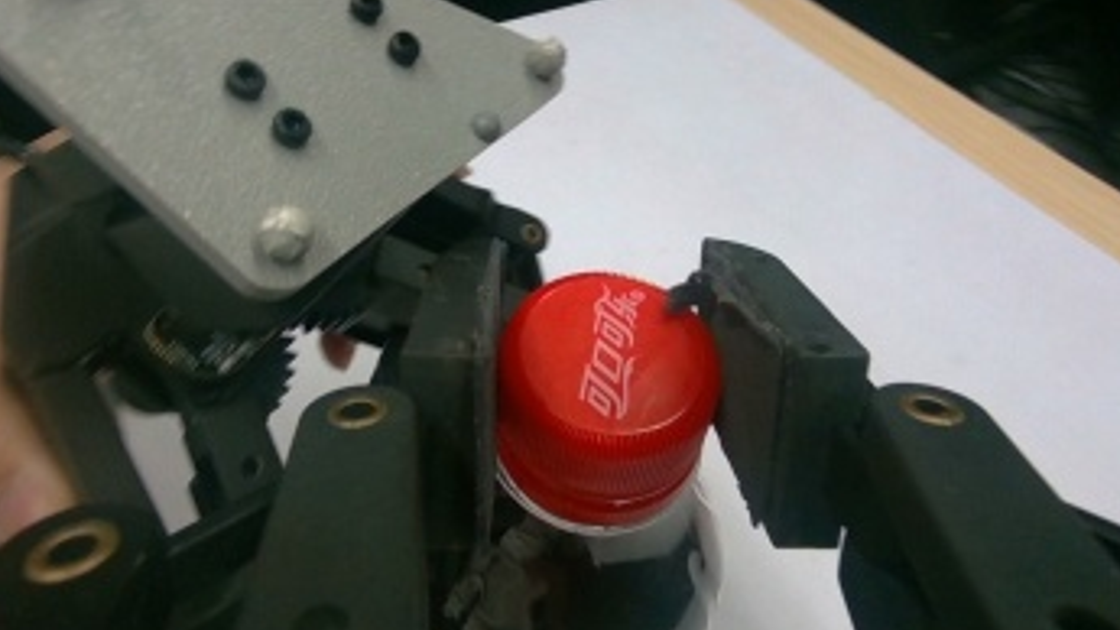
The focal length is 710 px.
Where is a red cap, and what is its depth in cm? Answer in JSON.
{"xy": [605, 391], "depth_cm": 10.2}
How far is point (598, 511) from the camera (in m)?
0.101
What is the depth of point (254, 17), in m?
0.071
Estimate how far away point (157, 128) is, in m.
0.063
